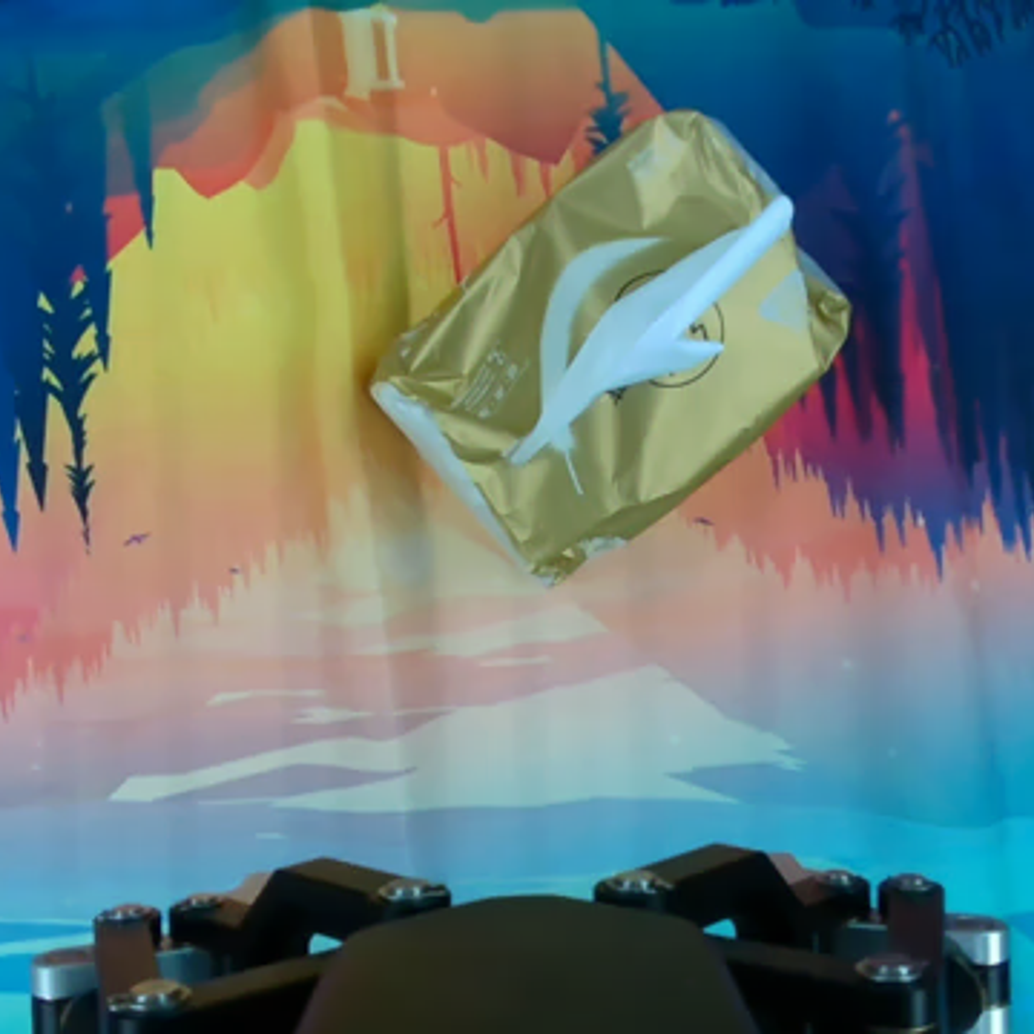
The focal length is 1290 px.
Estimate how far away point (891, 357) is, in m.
0.44
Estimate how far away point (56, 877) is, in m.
0.44
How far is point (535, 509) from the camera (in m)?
0.39
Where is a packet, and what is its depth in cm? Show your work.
Location: (639, 331)
Edges: (459, 495), (785, 200)
Size in the image = sqrt((785 - 459)^2 + (495 - 200)^2) = 440 px
Real size ≈ 12.8 cm
Distance = focal length * real size / size in the image = 1290 * 12.8 / 440 = 37.5 cm
